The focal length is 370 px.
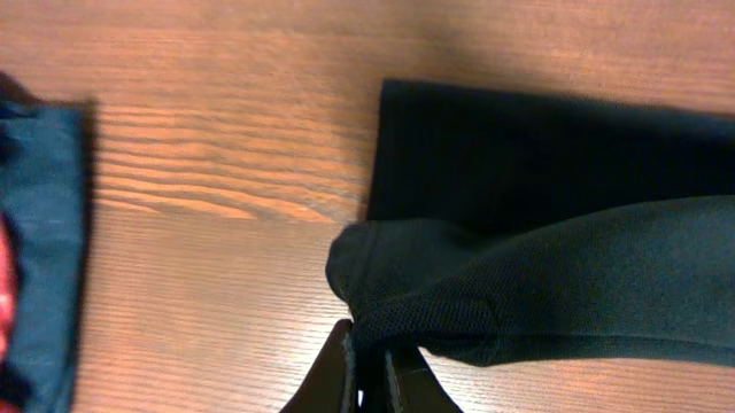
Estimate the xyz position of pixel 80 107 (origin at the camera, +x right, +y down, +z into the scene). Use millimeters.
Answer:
(-230, -79, 293)

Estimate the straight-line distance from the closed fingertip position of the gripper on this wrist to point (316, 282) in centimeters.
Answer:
18.6

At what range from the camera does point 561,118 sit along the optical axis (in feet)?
0.88

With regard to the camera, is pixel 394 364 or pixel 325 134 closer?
pixel 394 364

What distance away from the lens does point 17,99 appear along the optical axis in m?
0.29

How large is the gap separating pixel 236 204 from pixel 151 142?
0.277 feet

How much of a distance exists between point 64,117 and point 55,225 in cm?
7.7

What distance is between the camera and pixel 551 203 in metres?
0.27

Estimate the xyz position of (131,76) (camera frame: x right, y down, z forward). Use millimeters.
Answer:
(-189, -103, 292)

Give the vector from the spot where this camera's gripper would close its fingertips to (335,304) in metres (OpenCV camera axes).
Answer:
(-0.025, 0.038, 0.178)

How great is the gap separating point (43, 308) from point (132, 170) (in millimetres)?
114

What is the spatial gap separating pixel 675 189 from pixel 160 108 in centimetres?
38.7

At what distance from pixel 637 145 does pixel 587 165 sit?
3.9 centimetres

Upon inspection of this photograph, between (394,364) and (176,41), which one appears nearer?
(394,364)

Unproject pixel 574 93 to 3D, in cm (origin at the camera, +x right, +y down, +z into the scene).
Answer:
(15.0, -8.3, 27.1)

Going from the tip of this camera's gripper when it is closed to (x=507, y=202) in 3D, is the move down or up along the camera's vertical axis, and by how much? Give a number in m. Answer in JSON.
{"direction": "up", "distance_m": 0.037}

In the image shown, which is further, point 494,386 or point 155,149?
point 155,149

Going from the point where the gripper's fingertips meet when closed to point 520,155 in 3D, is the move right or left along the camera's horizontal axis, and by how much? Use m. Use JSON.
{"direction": "right", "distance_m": 0.109}

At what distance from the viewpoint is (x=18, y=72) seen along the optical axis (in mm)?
297

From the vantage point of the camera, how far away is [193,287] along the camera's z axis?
28.1 cm

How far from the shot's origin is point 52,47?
0.974ft

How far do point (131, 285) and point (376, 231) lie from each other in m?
0.19

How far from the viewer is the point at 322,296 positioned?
0.28m

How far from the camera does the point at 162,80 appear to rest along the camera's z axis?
290mm

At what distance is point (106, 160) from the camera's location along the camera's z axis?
0.29 metres
